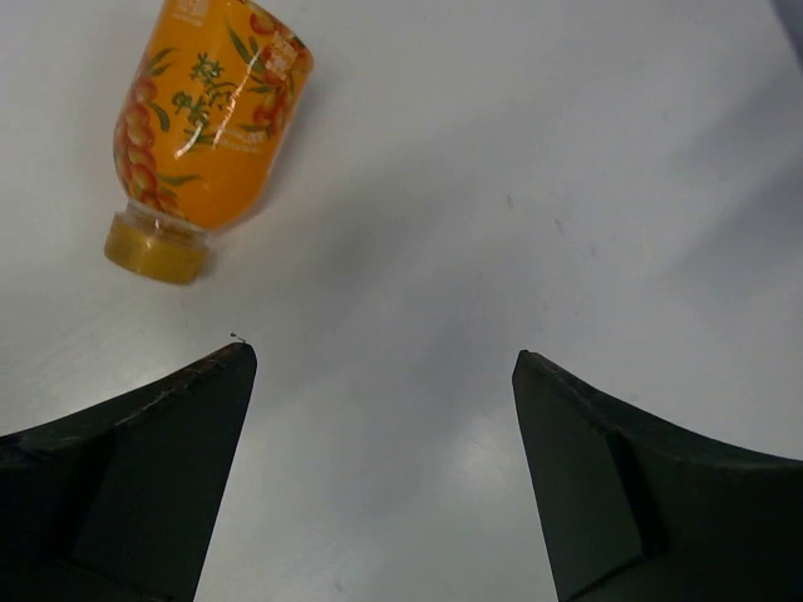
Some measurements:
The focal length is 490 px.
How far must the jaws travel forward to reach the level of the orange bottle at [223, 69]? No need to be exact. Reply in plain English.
Along the tool axis, the orange bottle sits beyond the tool tip by 11 centimetres.
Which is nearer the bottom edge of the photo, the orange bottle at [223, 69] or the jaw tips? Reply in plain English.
The jaw tips are closer to the bottom edge than the orange bottle at [223, 69].
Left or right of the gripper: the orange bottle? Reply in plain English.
The side of the gripper that the orange bottle is on is the left.
